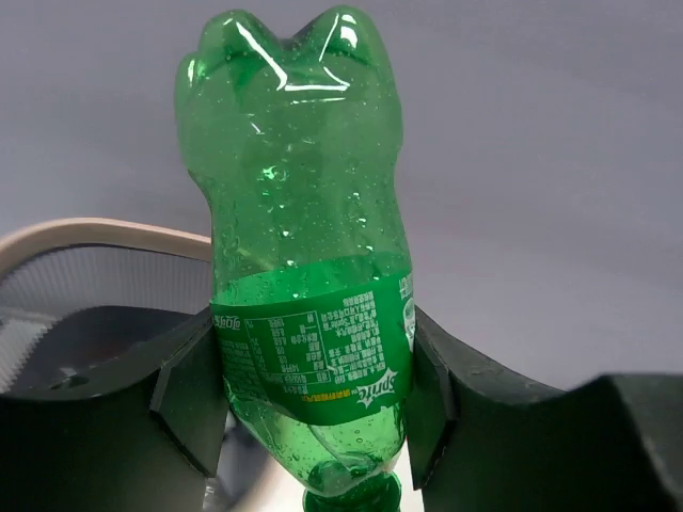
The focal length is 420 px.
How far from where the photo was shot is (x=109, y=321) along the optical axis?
1.438 feet

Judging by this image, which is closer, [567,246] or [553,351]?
[567,246]

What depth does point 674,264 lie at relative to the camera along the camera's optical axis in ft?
1.714

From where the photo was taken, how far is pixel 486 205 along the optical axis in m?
0.470

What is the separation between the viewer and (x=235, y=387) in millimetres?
119

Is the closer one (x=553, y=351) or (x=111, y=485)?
(x=111, y=485)

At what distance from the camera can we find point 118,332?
1.454ft

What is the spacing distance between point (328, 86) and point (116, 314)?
0.412 m

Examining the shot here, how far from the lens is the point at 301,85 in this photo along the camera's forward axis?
0.368 feet

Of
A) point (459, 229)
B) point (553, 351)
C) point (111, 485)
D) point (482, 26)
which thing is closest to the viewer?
point (111, 485)

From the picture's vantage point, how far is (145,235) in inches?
15.22

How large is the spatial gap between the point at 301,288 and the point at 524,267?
0.495 metres

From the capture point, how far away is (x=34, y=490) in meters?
0.052

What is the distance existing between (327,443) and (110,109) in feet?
1.355

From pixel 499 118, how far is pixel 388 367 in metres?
0.363

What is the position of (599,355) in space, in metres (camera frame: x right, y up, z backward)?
(0.424, -0.153, -0.662)

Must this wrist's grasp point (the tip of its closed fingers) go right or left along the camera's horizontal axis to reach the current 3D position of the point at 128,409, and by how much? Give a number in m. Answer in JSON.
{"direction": "left", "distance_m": 0.028}

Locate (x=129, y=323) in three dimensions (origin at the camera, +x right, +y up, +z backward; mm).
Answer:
(-218, -68, -446)

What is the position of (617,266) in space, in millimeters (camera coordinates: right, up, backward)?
(361, -8, -527)

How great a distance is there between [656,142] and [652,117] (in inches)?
1.20

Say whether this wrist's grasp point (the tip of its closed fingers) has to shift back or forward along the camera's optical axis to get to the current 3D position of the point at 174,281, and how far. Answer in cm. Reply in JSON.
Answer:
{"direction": "forward", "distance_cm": 27.5}

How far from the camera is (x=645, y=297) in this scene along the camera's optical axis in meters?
0.565

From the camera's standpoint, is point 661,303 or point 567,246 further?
point 661,303

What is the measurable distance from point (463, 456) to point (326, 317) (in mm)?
45

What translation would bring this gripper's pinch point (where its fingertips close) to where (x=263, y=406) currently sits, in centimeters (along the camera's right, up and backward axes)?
(-1.4, -2.4, 3.4)

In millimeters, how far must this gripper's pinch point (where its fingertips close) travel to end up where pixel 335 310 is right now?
47

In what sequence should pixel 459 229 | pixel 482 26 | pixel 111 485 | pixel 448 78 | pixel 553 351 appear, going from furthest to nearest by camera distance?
1. pixel 553 351
2. pixel 459 229
3. pixel 448 78
4. pixel 482 26
5. pixel 111 485
